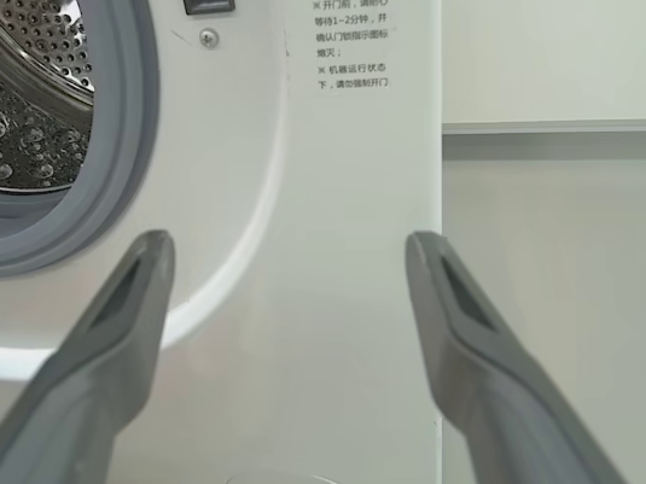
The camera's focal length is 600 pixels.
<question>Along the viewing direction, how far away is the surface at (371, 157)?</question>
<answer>The surface at (371, 157) appears at a camera distance of 0.26 m.</answer>
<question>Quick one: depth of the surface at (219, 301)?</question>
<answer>The photo places the surface at (219, 301) at a depth of 0.32 m.</answer>
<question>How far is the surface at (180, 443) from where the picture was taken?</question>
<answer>The estimated depth of the surface at (180, 443) from the camera is 0.40 m.</answer>
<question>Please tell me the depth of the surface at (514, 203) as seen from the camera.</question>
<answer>Relative to the camera, the surface at (514, 203) sits at a depth of 0.86 m.</answer>
